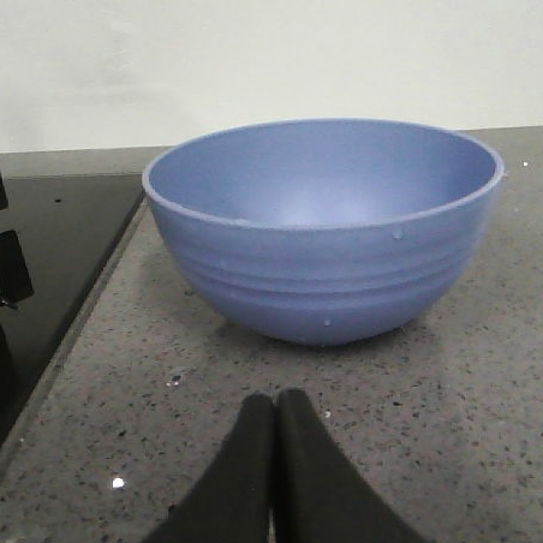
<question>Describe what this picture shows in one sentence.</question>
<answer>A blue bowl sits on a speckled stone-like countertop in front of a white wall, with a dark surface to the left and dark gripper fingers at the bottom edge.</answer>
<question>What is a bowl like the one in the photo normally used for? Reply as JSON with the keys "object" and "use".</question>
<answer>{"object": "bowl", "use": "holding, mixing or serving food"}</answer>
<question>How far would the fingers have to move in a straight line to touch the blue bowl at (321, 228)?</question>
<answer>8.4 cm.</answer>
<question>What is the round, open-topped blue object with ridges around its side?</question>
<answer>A bowl</answer>
